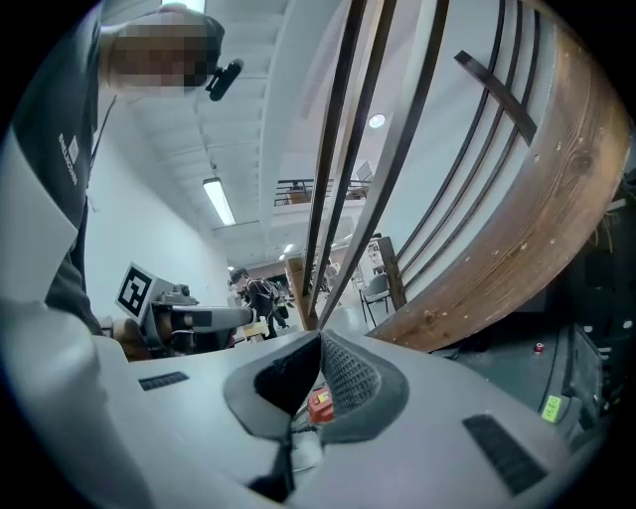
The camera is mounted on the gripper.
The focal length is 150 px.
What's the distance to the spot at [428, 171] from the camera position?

approximately 1.3 m

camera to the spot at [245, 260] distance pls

approximately 4.3 m

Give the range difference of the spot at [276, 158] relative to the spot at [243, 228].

approximately -1.9 m

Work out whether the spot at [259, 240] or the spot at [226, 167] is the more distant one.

the spot at [259, 240]

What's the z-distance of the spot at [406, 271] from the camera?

approximately 2.0 m

